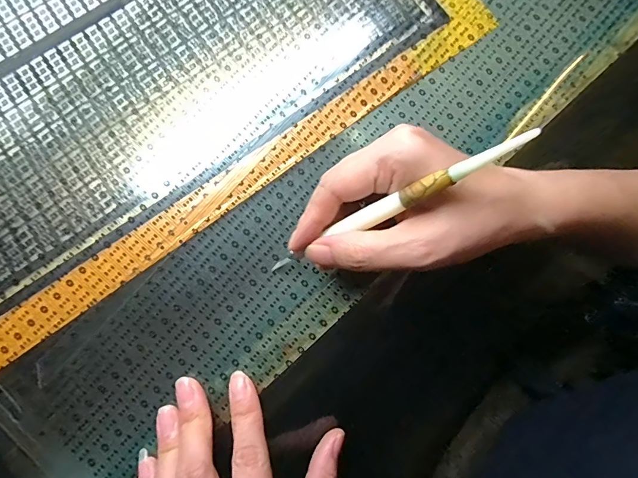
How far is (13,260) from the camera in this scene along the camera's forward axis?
0.739 ft

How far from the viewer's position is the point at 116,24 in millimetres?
251

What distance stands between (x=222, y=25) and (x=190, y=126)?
7.4 centimetres

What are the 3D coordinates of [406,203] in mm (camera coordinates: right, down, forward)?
(41, -17, 178)

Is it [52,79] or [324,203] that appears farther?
[52,79]

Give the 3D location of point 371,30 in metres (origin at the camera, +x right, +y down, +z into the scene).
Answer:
(0.035, -0.139, 0.250)

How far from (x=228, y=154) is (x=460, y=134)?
0.150 m

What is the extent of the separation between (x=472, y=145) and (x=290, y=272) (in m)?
0.143

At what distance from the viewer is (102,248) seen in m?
0.228

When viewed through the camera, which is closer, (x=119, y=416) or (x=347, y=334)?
(x=119, y=416)

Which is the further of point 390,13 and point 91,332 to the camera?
point 390,13

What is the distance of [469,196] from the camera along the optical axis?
0.591ft

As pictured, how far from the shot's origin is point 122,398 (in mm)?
220

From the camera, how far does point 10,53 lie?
24.7 centimetres

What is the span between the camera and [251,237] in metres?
0.234

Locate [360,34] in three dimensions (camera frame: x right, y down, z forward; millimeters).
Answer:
(28, -136, 250)

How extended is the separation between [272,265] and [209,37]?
157 millimetres

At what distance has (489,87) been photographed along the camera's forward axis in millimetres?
249

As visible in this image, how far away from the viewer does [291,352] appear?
0.224 m

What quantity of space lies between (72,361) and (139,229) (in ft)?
0.280

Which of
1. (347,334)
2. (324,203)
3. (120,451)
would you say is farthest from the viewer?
(347,334)

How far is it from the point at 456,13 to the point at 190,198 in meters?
0.214

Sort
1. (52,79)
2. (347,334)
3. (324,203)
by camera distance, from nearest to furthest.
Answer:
1. (324,203)
2. (52,79)
3. (347,334)
